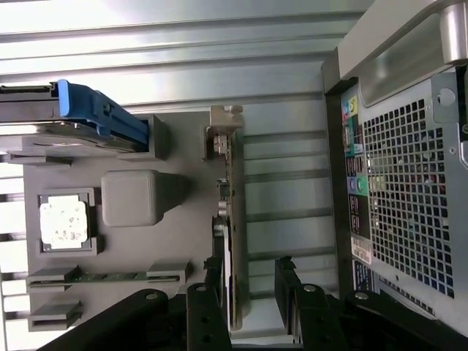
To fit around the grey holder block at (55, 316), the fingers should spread 26 mm.
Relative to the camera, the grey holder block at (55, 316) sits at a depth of 259 mm.
